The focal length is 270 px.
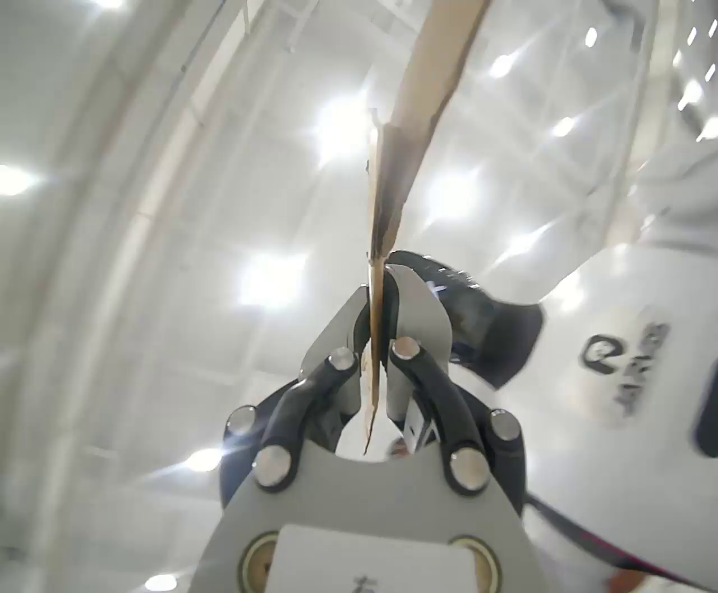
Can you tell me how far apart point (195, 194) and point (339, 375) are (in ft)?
14.614

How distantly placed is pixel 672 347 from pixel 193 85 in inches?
159.36

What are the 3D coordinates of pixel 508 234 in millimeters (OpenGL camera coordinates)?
(1911, 704, -3779)

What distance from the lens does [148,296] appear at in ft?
11.927

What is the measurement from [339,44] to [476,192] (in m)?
2.561

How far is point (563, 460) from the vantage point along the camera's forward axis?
0.701ft

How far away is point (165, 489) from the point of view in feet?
12.404

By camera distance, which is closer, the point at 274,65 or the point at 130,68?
the point at 130,68

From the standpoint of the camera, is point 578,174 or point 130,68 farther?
point 578,174

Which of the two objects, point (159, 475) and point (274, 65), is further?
point (159, 475)

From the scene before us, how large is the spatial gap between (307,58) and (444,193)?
244.7 cm

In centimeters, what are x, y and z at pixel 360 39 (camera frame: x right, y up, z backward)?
(-15.7, 302.0, -317.2)

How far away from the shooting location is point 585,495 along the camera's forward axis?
0.194 metres

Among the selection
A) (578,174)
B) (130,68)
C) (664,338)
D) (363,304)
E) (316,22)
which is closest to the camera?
(363,304)

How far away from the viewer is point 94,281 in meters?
2.800

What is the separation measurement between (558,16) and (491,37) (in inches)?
39.28

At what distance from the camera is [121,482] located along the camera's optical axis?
11.533ft

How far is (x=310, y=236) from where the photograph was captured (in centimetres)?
384.0

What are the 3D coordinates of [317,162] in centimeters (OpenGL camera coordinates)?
(-72.1, 165.4, -357.6)

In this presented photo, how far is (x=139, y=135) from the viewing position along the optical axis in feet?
8.850

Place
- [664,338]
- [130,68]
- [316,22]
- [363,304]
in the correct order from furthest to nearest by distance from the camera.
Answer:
[316,22], [130,68], [664,338], [363,304]

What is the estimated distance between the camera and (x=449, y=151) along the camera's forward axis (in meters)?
3.498

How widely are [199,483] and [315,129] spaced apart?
5.568 meters
